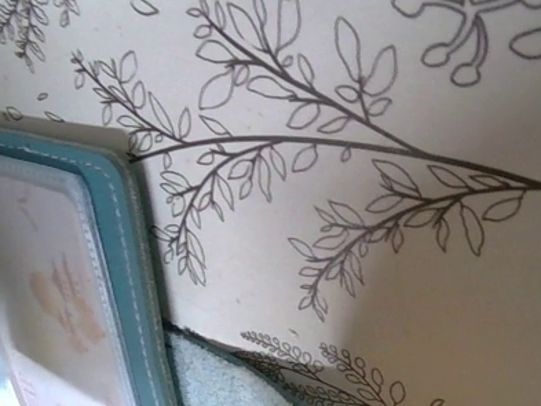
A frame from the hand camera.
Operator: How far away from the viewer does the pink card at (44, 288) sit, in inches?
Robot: Close to 5.2 inches.
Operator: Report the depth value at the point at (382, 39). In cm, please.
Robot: It's 6.6 centimetres away.
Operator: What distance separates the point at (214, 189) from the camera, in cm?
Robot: It's roughly 9.4 centimetres from the lens.
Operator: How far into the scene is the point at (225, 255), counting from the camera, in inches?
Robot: The depth is 3.9 inches.
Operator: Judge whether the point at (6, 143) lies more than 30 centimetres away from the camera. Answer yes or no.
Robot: No
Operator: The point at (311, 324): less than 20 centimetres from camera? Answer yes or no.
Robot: Yes
